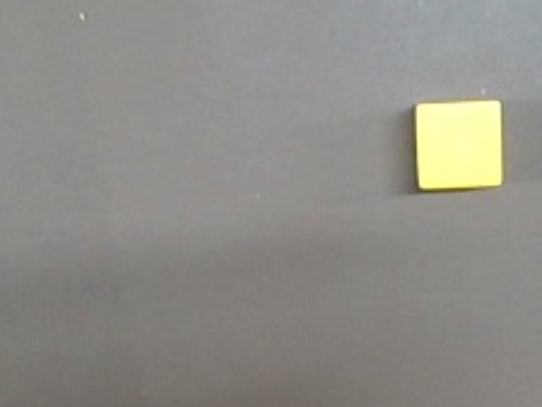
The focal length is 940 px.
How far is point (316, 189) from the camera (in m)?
0.60
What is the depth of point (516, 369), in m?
0.63
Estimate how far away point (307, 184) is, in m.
0.60
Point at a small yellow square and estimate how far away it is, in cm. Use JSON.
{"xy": [461, 157], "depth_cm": 57.6}
